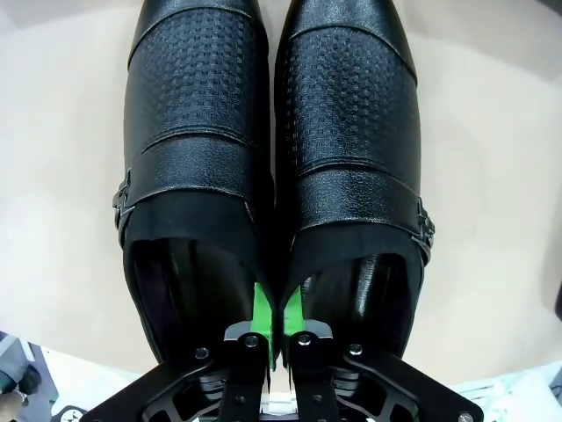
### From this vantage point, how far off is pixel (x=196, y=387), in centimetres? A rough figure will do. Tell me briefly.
Pixel (x=196, y=387) sits 9 centimetres from the camera.

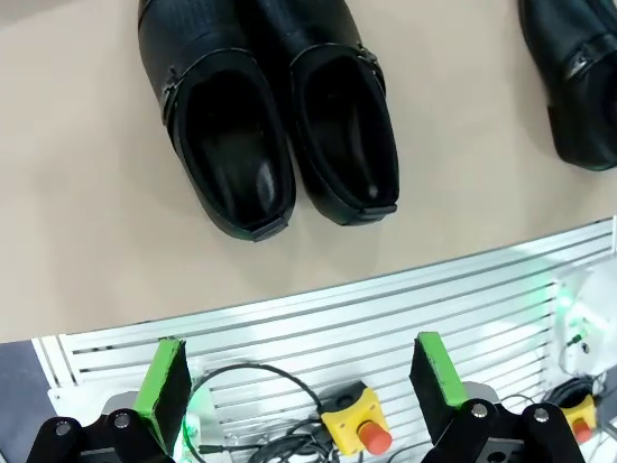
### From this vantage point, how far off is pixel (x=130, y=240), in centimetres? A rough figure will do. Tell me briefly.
Pixel (x=130, y=240) sits 33 centimetres from the camera.

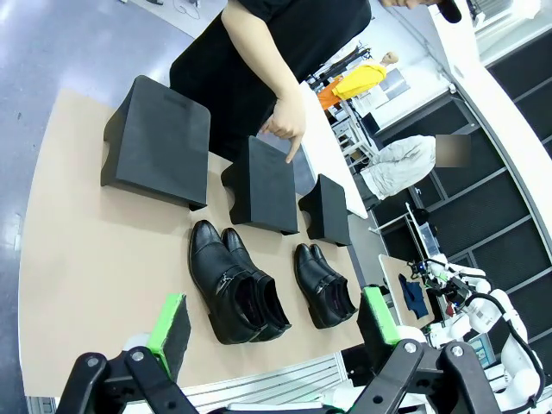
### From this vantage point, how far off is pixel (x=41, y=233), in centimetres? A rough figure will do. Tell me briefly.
Pixel (x=41, y=233) sits 39 centimetres from the camera.

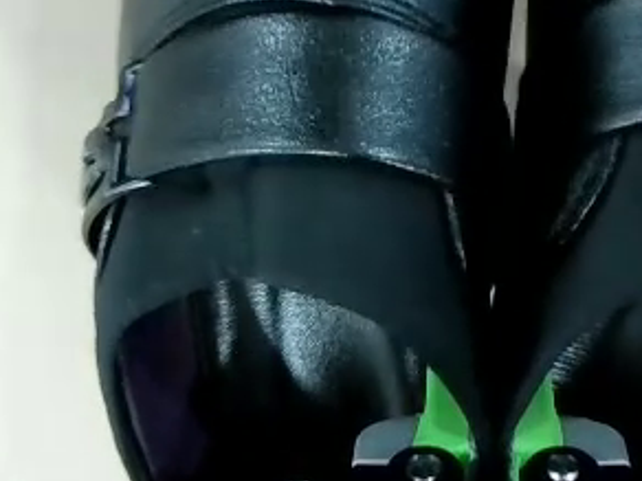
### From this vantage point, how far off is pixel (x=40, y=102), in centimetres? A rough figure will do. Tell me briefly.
Pixel (x=40, y=102) sits 28 centimetres from the camera.

